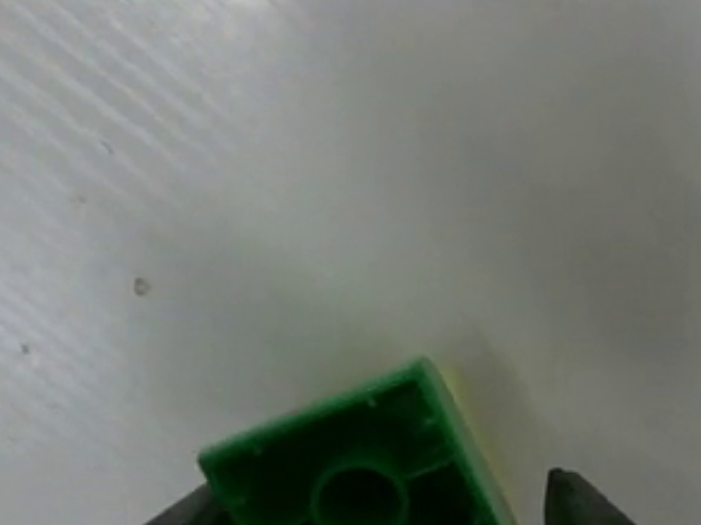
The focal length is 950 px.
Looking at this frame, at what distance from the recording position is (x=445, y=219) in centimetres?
15.3

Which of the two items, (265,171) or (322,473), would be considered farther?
(265,171)

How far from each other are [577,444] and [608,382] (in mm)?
13

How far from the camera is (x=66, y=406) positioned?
0.533ft

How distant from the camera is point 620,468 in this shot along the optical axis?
0.537 ft

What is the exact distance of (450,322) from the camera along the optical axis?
0.157 m

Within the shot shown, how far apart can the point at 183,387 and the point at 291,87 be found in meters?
0.053

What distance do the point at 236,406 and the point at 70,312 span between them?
31 millimetres

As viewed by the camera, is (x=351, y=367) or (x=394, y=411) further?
(x=351, y=367)

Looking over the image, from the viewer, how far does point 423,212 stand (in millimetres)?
153

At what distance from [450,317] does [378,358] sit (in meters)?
0.014

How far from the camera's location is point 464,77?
0.148 metres

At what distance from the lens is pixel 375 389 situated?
0.383 ft

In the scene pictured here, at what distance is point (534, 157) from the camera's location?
15.0cm

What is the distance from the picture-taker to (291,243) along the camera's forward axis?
0.155m

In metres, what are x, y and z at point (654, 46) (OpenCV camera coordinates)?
(0.047, -0.033, 0.146)

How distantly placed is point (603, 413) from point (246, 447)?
0.234 ft

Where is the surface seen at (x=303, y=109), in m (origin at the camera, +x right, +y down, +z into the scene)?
(-0.007, -0.023, 0.149)

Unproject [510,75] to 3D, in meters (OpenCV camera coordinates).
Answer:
(0.025, -0.029, 0.147)

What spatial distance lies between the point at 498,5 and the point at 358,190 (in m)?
0.035

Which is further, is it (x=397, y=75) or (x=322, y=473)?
(x=397, y=75)
